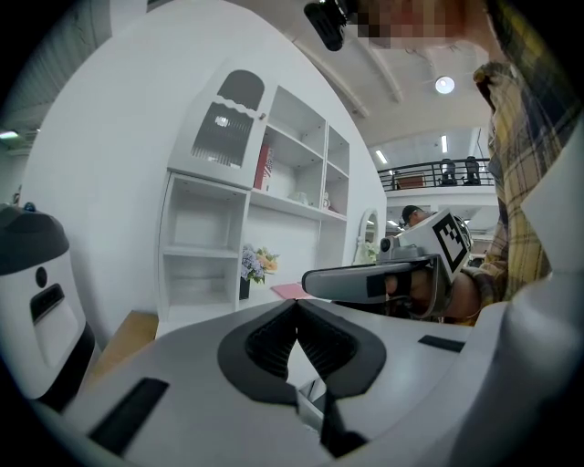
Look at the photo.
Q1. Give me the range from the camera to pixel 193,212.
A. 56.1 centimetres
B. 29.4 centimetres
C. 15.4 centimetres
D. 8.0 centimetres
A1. A

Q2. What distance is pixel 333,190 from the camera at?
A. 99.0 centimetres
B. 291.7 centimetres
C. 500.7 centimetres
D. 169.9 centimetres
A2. A

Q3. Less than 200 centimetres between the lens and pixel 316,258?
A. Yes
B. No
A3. A

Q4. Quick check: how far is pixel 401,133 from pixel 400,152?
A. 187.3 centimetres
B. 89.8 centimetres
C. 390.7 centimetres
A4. B

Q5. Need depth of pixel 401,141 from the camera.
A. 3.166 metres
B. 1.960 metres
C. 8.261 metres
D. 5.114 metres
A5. A

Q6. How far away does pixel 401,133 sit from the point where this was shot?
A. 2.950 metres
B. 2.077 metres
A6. A

